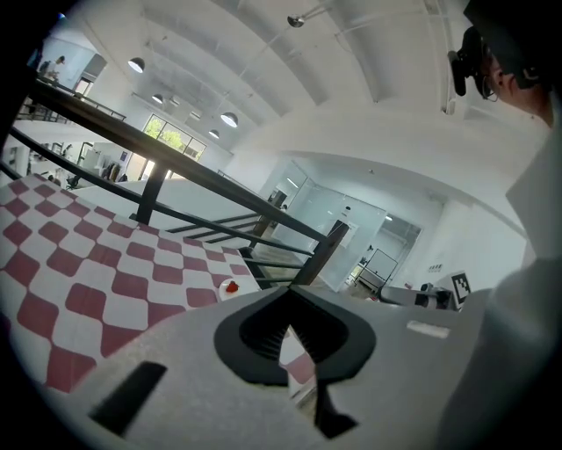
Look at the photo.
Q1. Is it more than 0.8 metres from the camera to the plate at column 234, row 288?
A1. No.

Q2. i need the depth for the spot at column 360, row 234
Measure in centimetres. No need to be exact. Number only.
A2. 356

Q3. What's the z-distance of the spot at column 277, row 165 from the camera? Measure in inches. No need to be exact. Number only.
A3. 143

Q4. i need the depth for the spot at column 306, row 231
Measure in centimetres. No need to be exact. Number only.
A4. 120

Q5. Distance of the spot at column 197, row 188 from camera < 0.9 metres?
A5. No.

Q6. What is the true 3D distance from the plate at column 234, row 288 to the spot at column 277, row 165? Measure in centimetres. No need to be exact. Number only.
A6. 373

